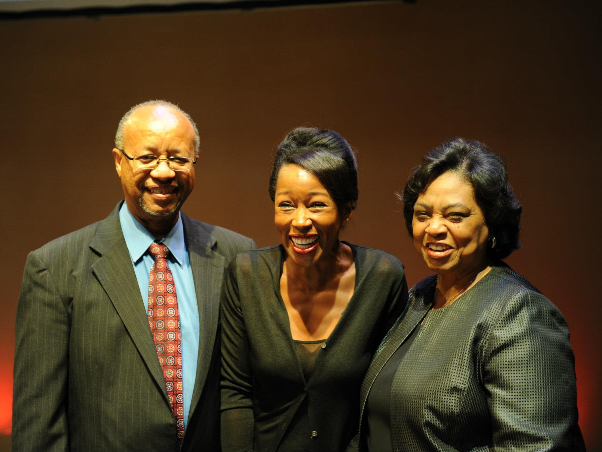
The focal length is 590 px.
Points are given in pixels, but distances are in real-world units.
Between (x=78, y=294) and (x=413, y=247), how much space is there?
96.0 inches

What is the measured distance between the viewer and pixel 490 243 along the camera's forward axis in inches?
72.0

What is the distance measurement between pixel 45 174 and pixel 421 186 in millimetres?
3241

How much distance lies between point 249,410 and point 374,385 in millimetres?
508

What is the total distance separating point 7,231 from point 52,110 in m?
0.93

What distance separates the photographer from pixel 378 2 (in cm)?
391

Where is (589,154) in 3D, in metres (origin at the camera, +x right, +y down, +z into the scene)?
(1.88, -0.46, 3.85)

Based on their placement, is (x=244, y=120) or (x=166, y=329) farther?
(x=244, y=120)

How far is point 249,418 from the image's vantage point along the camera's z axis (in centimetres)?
214

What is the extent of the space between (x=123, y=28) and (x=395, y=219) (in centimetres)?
229

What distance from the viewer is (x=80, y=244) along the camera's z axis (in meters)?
2.20

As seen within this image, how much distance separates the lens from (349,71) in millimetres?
3984

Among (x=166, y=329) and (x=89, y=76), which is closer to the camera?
(x=166, y=329)

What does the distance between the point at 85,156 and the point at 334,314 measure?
2.76 meters

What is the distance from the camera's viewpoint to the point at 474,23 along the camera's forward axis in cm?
386

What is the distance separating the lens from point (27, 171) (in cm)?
424

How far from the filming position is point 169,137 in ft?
7.36

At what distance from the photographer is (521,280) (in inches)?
69.8

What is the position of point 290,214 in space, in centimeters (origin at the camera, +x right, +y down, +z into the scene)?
(-4, -4, 202)

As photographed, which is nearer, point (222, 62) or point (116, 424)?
point (116, 424)

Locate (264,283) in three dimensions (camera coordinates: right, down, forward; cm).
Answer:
(-13, 21, 217)
